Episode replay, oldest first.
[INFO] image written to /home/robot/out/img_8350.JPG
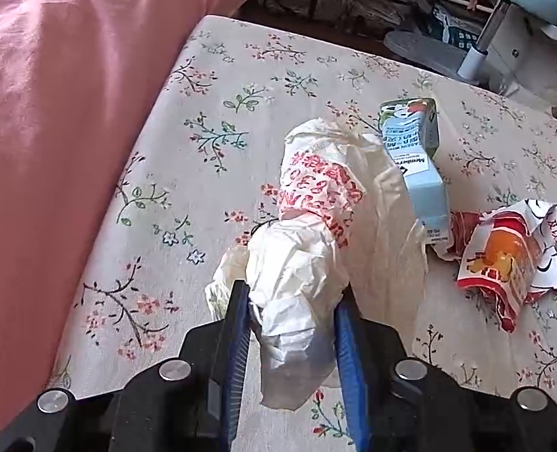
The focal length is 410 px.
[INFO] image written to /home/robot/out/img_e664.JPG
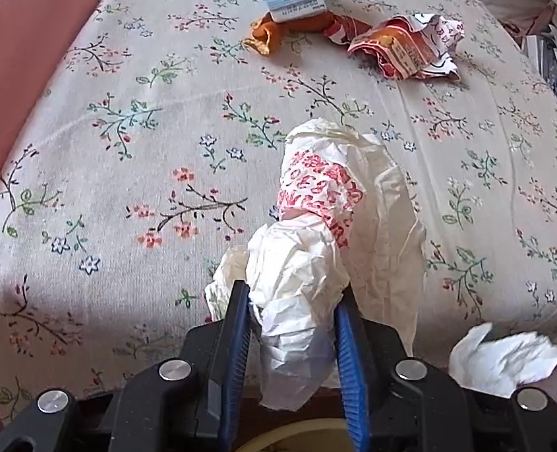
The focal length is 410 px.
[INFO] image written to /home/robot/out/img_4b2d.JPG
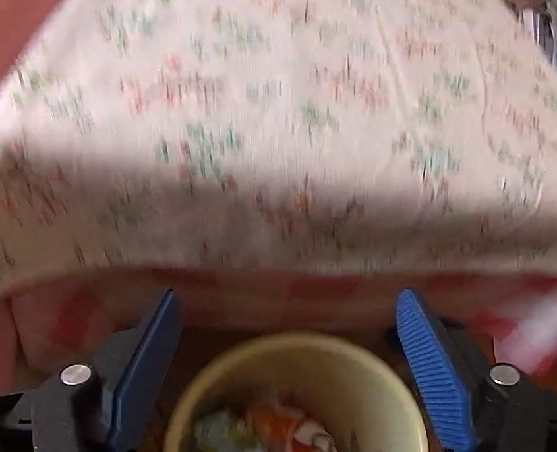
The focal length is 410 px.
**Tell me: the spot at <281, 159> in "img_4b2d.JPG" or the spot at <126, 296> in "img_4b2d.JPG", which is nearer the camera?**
the spot at <281, 159> in "img_4b2d.JPG"

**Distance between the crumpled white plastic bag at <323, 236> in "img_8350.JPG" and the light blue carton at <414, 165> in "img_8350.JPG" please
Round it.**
5 inches

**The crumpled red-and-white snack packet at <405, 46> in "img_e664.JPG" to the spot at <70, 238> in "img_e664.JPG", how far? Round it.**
12 inches

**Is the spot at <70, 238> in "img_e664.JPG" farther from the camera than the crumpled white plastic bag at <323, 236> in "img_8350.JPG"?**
yep

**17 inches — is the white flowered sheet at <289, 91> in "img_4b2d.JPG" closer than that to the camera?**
yep

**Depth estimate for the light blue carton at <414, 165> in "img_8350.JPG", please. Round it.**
8 inches

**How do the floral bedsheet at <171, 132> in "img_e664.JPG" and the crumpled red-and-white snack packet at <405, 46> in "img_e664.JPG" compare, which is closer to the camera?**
the floral bedsheet

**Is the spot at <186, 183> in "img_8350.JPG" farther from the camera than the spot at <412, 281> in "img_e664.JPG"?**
yep

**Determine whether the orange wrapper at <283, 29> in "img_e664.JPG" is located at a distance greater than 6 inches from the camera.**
yep

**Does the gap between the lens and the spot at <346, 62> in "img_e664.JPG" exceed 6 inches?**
yep

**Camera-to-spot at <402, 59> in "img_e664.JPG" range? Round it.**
12 inches

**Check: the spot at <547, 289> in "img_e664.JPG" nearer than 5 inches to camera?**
nope

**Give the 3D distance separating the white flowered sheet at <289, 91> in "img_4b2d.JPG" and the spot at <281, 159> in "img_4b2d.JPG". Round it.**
2 inches

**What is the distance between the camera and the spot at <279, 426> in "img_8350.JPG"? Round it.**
7 inches

